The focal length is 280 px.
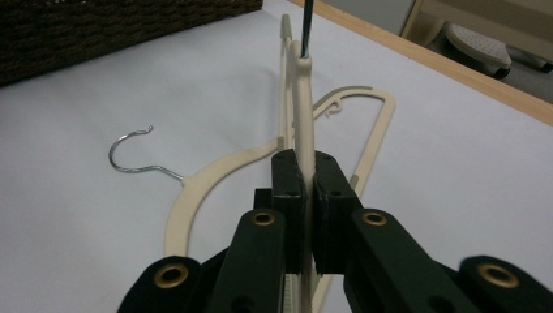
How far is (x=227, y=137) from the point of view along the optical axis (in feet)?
0.86

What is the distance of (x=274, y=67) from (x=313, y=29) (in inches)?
4.92

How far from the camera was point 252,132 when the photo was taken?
0.27 meters

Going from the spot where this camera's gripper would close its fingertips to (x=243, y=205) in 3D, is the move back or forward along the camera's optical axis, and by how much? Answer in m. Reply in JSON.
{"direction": "forward", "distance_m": 0.106}

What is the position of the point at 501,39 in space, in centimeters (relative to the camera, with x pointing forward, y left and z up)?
(114.0, -91.4, 47.2)

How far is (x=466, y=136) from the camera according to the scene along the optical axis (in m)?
0.29

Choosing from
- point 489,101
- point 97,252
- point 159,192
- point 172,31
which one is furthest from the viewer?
point 172,31

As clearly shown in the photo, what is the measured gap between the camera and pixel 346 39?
0.41 meters

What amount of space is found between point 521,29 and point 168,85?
137.9 cm

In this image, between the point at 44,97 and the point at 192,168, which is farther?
the point at 44,97

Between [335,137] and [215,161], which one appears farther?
[335,137]

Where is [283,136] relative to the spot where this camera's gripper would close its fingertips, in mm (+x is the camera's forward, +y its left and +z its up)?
(158, 1, 26)

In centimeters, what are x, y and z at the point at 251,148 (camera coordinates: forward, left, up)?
(25.8, 2.2, 0.7)

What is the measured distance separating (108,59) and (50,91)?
0.242 feet

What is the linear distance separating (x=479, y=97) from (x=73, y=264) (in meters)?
0.43

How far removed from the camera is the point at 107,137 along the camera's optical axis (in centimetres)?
25.2

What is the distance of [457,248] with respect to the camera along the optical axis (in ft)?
0.69

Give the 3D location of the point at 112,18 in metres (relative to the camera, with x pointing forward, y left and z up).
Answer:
(0.313, 0.182, 0.153)

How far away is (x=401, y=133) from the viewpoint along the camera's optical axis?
286 mm

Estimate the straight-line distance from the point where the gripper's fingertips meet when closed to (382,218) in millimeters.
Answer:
46

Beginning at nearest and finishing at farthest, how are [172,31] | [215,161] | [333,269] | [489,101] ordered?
[333,269]
[215,161]
[489,101]
[172,31]

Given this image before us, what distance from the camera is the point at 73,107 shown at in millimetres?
273

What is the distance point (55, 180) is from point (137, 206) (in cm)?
7.2

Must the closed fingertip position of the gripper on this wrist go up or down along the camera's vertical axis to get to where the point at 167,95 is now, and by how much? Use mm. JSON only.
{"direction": "up", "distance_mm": 70}

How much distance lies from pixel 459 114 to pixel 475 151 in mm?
57

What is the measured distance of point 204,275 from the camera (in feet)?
0.19

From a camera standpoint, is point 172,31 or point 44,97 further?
point 172,31
